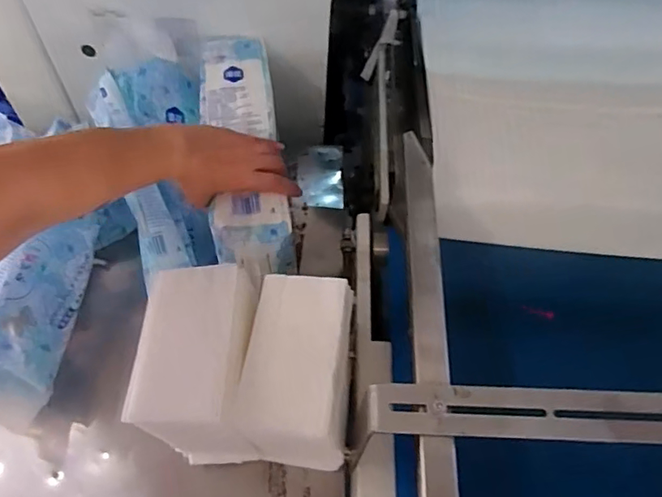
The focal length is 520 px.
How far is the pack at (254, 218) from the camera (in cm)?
63.6
